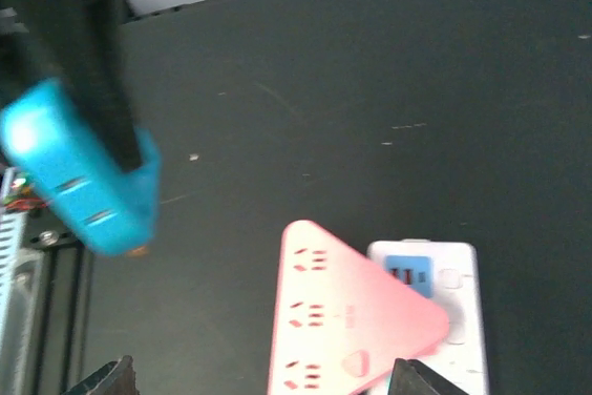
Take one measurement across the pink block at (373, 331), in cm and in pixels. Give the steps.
Actual span ≈ 11.3 cm
Edges: (274, 322), (443, 338)
Span in the image = √((443 - 274)² + (338 - 322)²) = 170 px
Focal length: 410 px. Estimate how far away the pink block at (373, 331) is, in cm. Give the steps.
Distance = focal length · actual span / span in the image = 410 · 11.3 / 170 = 27.3 cm
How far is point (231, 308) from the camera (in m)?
0.37
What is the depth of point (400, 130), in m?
0.40
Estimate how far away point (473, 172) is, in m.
0.37
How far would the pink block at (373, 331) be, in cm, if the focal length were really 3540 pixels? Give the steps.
Distance = focal length · actual span / span in the image = 3540 · 11.3 / 170 = 235.3 cm
